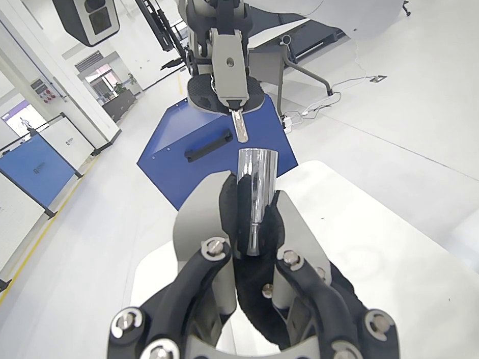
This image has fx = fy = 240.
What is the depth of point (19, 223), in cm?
316.3
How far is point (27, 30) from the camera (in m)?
4.142
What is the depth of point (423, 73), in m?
2.081
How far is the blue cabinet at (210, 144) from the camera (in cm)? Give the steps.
Physical size: about 41.2 cm
Endpoints: (140, 167), (279, 122)
Size in the image = sqrt((279 - 140)^2 + (167 - 122)^2) = 146 px
Distance = focal length * physical size / size in the image = 240 * 41.2 / 146 = 67.7 cm
